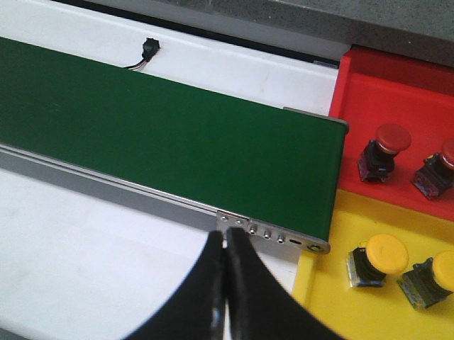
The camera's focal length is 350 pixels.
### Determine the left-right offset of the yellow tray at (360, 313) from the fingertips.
right 5.2 in

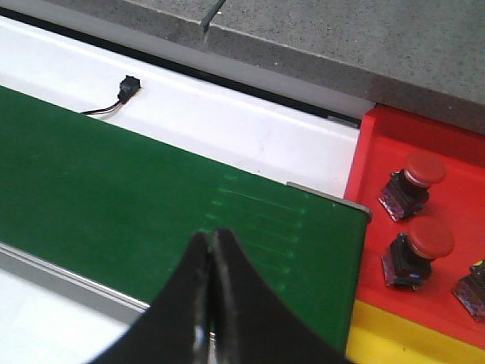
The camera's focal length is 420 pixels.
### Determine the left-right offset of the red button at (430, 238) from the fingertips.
right 7.0 in

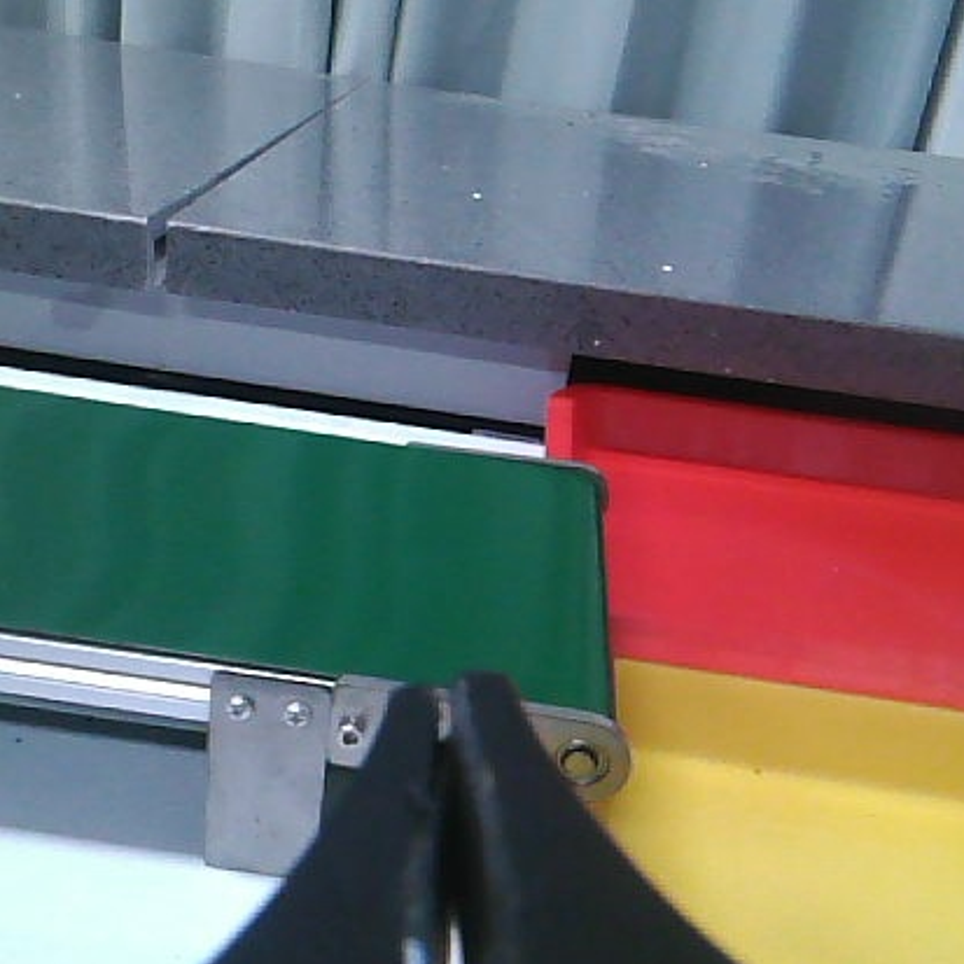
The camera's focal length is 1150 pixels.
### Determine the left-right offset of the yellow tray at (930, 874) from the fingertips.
right 5.9 in

